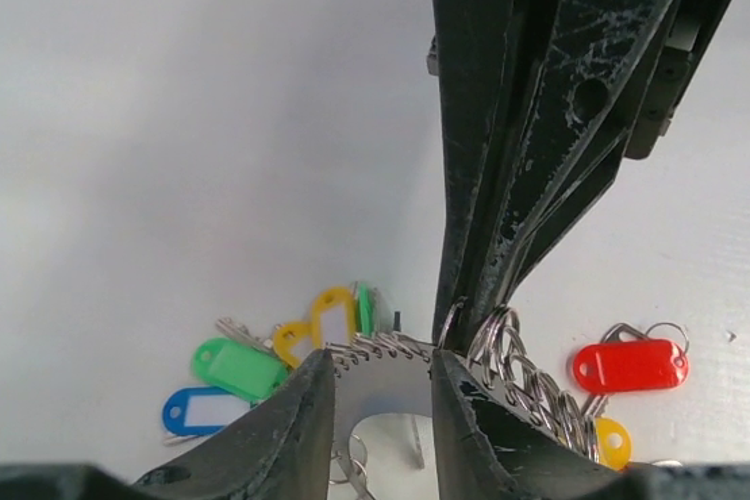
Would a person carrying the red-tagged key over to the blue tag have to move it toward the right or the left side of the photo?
left
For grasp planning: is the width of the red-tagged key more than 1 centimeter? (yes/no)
yes
